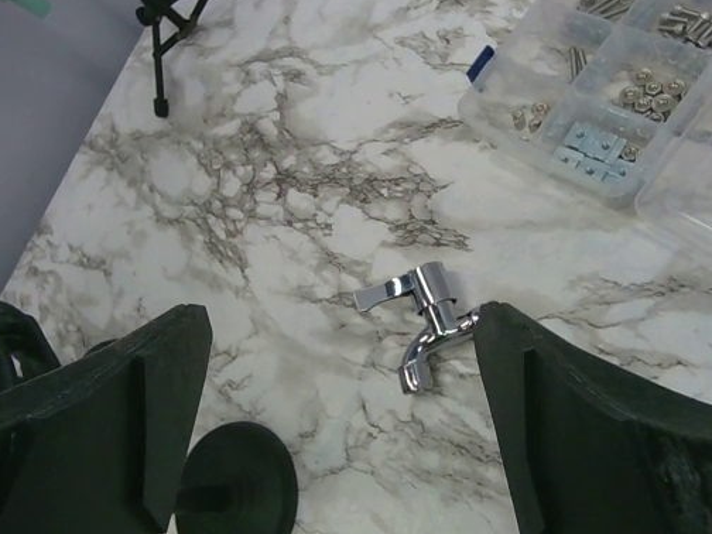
the surface at column 431, row 431 distance to camera (centimeters): 37.3
shallower of the surface at column 153, row 156 and the surface at column 420, row 490: surface at column 420, row 490
camera range to the surface at column 636, row 435 (centimeters): 6.4
